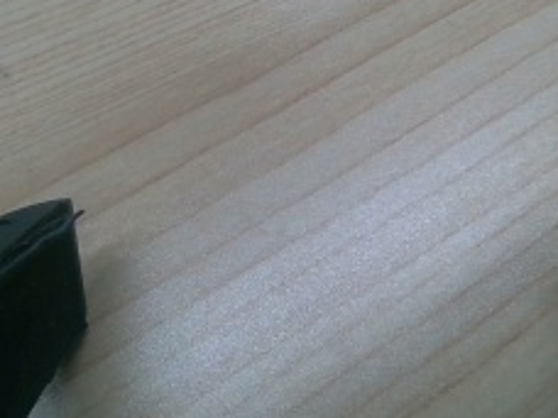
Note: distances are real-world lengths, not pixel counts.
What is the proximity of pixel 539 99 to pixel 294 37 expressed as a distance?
0.06m

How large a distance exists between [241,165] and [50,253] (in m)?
0.04

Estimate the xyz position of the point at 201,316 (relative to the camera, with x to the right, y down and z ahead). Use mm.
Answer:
(-14, 20, 98)

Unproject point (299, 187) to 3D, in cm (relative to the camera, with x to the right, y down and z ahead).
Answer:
(0.4, -0.5, 10.8)

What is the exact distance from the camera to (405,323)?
0.10 metres

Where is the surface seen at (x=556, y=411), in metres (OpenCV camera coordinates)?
(0.047, 0.034, 0.090)

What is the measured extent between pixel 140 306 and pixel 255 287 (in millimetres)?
21

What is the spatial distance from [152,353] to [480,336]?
5.9 centimetres

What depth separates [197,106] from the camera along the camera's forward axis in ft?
0.38

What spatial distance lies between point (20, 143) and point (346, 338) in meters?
0.08

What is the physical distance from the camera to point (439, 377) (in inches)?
3.66

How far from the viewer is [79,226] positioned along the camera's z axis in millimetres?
106

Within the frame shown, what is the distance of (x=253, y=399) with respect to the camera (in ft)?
0.30

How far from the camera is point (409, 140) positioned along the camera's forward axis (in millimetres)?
112

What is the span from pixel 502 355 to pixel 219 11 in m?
0.10

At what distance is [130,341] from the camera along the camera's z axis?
0.10m

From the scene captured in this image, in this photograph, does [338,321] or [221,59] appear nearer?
[338,321]

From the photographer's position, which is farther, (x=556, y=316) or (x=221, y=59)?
(x=221, y=59)

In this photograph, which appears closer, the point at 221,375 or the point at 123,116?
the point at 221,375

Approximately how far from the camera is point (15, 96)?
11.8cm

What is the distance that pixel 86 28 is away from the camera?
0.13 m
